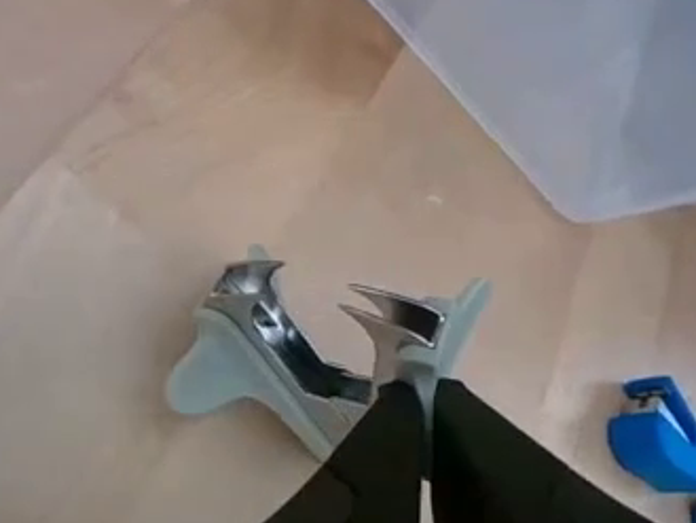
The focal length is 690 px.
The actual distance between the surface at (326, 217) and the surface at (529, 375) is close to 7.9 centimetres.
Depth comparison of the pale stapler remover near (276, 346) and the surface at (529, 375): the farther is the surface at (529, 375).
The surface at (66, 274) lies at a distance from the pale stapler remover near (276, 346) of about 4.0 centimetres.
distance from the surface at (553, 77) to the surface at (305, 291) is roughly 8.8 centimetres
Measured from the camera, the surface at (305, 291) is 15.4 centimetres away.
The surface at (157, 348) appears at a camera distance of 13.0 centimetres.
